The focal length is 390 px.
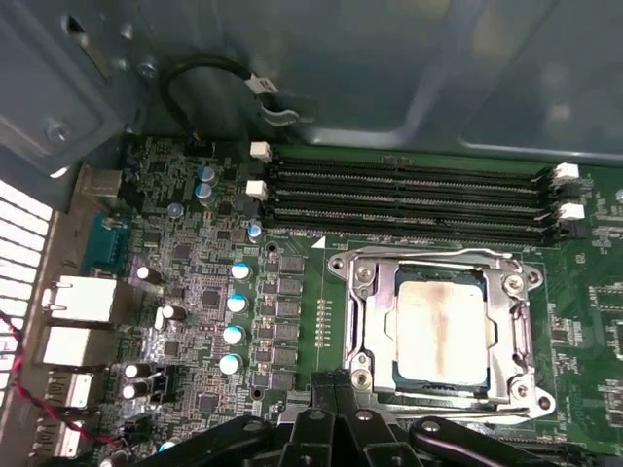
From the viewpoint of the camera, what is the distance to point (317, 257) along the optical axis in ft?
0.608

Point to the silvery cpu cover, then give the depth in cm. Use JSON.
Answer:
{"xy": [514, 326], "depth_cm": 17.3}

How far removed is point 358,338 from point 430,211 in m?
0.071

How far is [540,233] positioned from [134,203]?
0.647 feet

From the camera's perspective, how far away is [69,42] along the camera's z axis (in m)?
0.115

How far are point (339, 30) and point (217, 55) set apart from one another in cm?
4.8

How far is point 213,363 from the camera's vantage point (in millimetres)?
172

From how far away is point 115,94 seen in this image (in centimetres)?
14.1

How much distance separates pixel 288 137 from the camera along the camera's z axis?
0.659ft

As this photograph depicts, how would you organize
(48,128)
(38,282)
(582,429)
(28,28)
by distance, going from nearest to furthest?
(28,28), (48,128), (38,282), (582,429)

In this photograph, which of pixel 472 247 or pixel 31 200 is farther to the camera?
pixel 472 247

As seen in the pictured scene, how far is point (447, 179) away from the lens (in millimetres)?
195

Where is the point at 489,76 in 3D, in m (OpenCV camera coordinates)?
(0.069, -0.062, 0.148)

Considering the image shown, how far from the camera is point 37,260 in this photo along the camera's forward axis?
5.70 inches

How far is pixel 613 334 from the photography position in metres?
0.178

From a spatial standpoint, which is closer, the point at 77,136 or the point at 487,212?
the point at 77,136

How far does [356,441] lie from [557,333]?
13.2 cm

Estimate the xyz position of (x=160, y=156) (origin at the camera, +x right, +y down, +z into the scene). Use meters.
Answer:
(-0.077, -0.042, 0.200)
